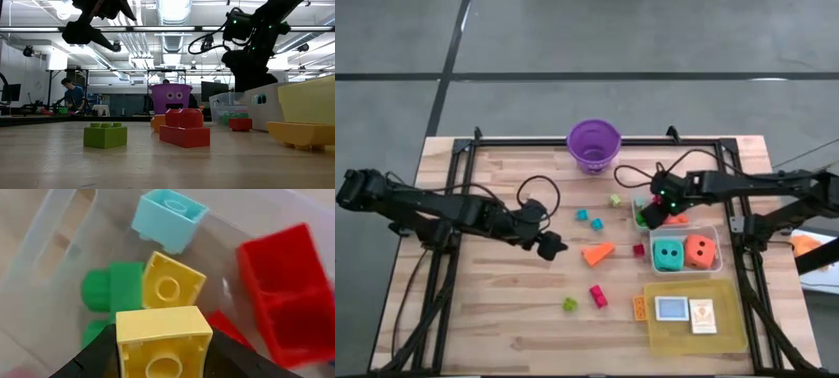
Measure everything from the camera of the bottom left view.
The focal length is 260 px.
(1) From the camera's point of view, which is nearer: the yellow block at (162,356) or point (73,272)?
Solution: yellow block at (162,356)
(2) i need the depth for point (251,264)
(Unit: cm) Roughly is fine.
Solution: 14
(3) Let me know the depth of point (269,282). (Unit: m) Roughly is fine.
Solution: 0.14
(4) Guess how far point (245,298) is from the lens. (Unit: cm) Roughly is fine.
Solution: 18
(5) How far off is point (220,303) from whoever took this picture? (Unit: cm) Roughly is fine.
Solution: 18
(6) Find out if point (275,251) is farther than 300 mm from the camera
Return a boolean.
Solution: false
